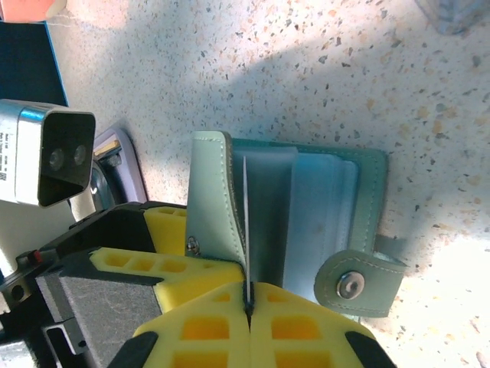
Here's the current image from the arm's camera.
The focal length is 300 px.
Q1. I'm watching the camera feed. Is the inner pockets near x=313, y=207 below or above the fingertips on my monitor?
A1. Above

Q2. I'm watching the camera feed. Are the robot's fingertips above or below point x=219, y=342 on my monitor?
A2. Above

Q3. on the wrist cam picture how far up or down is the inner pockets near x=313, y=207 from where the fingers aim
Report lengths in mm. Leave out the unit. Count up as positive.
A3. 7

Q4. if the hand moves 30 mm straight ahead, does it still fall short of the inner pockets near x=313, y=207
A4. Yep

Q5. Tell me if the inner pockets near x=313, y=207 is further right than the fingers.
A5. Yep

